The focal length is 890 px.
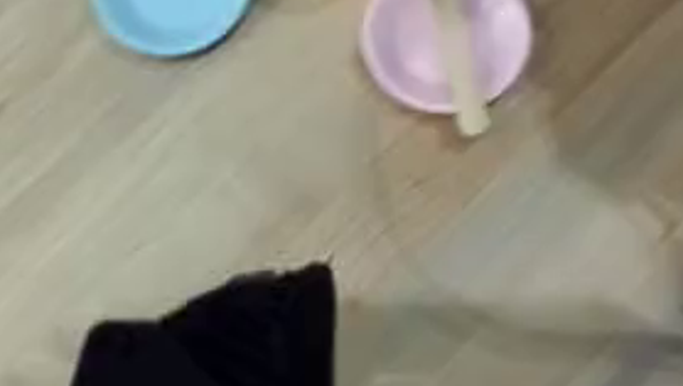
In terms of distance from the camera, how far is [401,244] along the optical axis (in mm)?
417

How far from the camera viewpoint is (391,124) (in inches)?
16.95

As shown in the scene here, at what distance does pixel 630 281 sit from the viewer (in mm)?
410

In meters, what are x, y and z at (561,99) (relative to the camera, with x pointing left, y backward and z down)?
(-0.105, -0.431, -0.044)

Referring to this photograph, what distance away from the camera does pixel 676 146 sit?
0.42m

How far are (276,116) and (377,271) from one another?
0.294ft

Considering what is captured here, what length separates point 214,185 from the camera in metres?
0.43

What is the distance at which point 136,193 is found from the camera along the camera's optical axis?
1.400ft

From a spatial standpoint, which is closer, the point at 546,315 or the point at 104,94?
the point at 546,315

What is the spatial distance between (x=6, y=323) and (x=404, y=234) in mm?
190

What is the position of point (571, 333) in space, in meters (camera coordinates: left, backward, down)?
(-0.104, -0.405, 0.064)

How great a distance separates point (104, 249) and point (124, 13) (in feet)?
0.38

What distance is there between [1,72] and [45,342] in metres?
0.14

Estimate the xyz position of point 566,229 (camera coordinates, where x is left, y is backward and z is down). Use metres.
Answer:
(-0.105, -0.416, 0.017)

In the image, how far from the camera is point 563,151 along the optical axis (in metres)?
0.42

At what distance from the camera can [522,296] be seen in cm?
41.0

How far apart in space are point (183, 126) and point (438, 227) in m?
0.13

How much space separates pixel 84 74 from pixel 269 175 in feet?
0.34

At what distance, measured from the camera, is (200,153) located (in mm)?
430
